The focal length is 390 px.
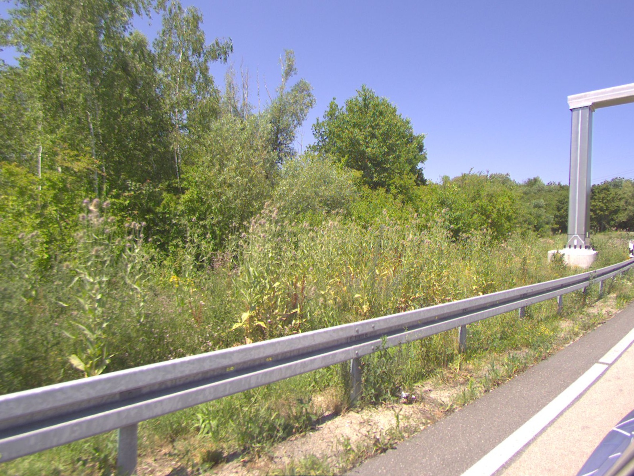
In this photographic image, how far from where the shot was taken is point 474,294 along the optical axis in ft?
27.9

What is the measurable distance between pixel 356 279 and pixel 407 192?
14701 mm

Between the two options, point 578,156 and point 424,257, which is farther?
point 578,156

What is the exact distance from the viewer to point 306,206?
55.0 ft

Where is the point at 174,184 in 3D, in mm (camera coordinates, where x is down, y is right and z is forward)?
(-1596, -4456, 12161)

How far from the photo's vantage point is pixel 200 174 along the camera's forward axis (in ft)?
35.2

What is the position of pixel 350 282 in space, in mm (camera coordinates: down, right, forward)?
(825, 651, 7588)

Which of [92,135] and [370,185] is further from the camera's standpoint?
[370,185]

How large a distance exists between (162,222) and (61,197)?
107 inches

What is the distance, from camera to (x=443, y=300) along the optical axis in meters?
8.34

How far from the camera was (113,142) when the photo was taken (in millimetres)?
12139

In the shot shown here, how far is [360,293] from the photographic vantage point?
749cm

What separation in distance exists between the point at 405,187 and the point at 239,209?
38.1ft

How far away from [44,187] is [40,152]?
0.93 metres

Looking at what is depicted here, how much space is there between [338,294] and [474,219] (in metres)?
15.6

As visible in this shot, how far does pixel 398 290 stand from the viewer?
7314 millimetres

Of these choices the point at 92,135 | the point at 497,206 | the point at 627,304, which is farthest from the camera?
the point at 497,206

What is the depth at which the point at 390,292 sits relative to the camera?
23.4 ft

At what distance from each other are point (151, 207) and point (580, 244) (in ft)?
60.1

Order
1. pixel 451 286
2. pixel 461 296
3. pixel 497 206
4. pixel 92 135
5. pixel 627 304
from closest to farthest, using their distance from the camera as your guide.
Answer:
pixel 451 286 < pixel 461 296 < pixel 627 304 < pixel 92 135 < pixel 497 206

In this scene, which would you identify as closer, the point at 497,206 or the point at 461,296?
the point at 461,296

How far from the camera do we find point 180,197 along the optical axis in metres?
10.4

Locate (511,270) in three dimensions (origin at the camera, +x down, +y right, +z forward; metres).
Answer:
(0.80, 4.96, 10.15)
